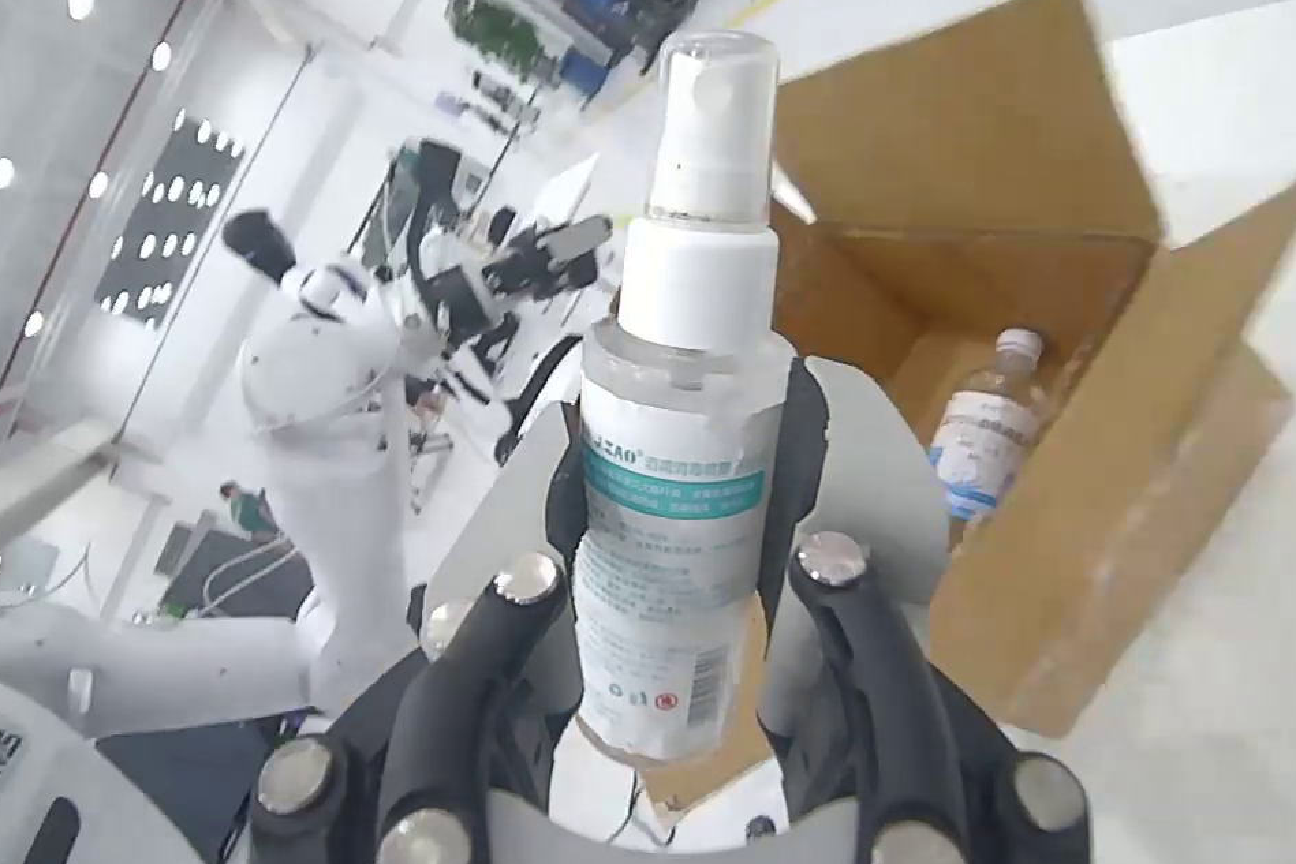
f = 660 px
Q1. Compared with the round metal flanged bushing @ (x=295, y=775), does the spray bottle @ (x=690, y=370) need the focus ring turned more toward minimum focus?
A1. no

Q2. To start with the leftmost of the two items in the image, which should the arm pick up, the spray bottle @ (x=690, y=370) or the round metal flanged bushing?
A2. the round metal flanged bushing

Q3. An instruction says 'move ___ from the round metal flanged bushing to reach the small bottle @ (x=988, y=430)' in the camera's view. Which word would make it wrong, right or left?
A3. left

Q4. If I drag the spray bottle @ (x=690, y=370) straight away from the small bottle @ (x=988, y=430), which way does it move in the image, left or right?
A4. left

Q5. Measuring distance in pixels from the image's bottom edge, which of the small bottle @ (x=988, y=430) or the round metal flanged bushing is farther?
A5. the small bottle

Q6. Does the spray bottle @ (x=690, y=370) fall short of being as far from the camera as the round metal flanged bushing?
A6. no

